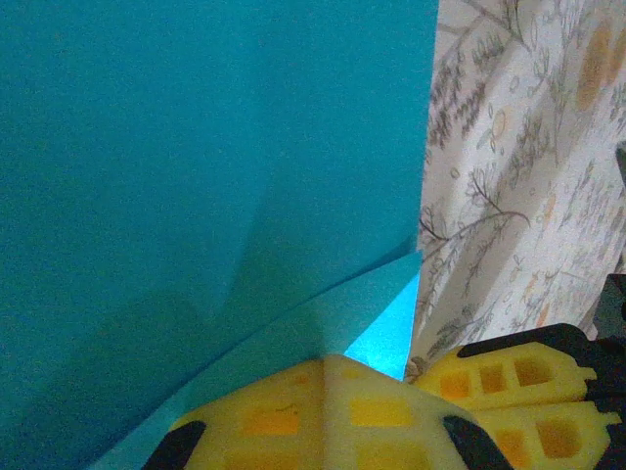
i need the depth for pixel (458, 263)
134 mm
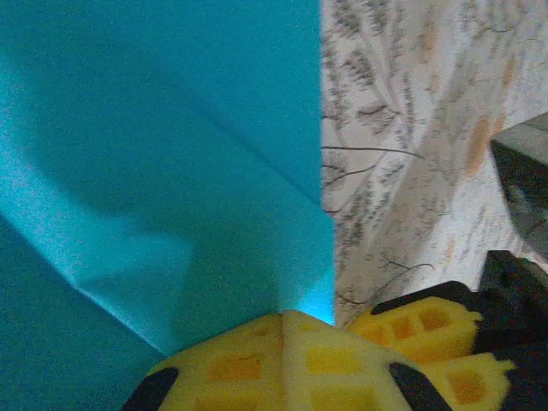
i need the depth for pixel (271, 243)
82 mm
